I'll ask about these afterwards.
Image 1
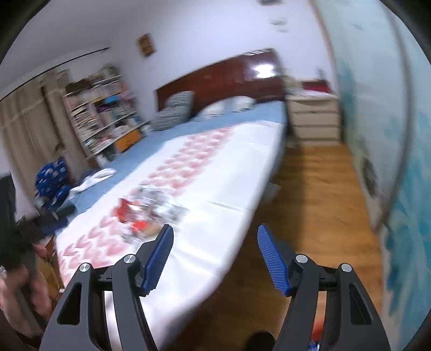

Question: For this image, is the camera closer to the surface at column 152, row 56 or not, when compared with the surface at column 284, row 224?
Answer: No

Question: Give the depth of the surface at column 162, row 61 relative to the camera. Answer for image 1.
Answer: 1.92 m

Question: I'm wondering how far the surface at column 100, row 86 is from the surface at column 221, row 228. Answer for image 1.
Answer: 3.09 m

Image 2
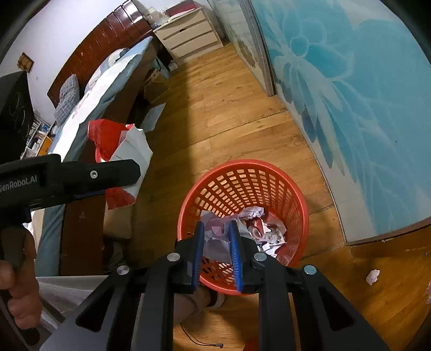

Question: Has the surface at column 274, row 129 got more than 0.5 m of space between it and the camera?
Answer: Yes

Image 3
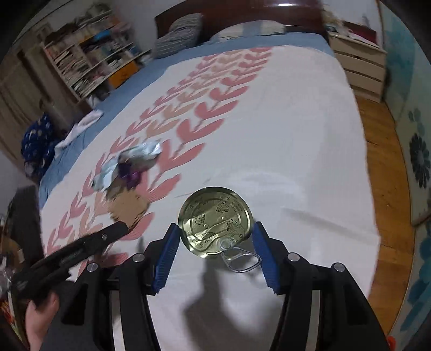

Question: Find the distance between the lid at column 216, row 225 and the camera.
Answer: 0.12 m

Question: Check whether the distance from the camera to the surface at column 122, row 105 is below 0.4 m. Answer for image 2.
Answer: No

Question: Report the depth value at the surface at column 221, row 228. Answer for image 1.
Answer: 0.39 m

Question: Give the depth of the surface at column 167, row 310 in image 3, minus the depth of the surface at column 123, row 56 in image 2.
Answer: -0.78 m

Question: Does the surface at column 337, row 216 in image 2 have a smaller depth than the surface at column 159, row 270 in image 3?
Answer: No

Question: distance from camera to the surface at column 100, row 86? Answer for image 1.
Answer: 1.95 m

